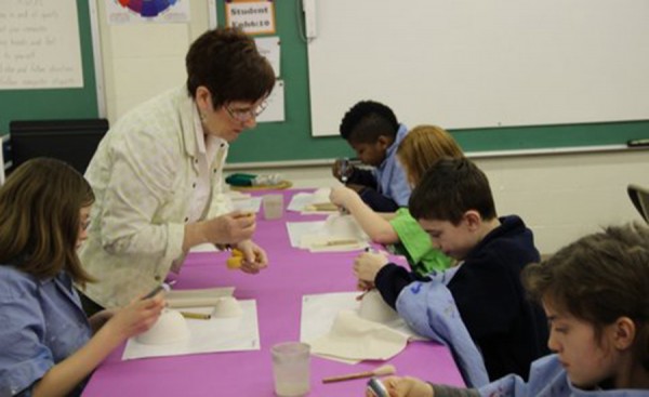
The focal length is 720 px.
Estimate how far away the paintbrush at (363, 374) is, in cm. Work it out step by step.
Opposite edges: (321, 381), (395, 368)
Physical span parallel to the image plane: about 15.5 cm
Span in pixels = sqrt((395 - 321)^2 + (381 - 368)^2) = 75 px
Distance = focal length * physical span / span in pixels = 720 * 15.5 / 75 = 148.8 cm
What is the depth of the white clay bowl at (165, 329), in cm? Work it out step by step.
Opposite edges: (135, 337), (188, 337)
Physical span parallel to the image plane: about 12.6 cm
Span in pixels = 188 - 135 = 53 px
Distance = focal length * physical span / span in pixels = 720 * 12.6 / 53 = 171.2 cm
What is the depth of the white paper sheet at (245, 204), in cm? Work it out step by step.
Opposite edges: (232, 202), (261, 203)
Physical span parallel to the image plane: about 14.5 cm
Span in pixels = sqrt((261 - 232)^2 + (203 - 202)^2) = 29 px
Distance = focal length * physical span / span in pixels = 720 * 14.5 / 29 = 360.0 cm
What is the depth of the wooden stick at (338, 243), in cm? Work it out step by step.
Opposite edges: (312, 244), (357, 241)
Physical span parallel to the image plane: about 16.3 cm
Span in pixels = sqrt((357 - 312)^2 + (244 - 241)^2) = 45 px
Distance = focal length * physical span / span in pixels = 720 * 16.3 / 45 = 260.8 cm
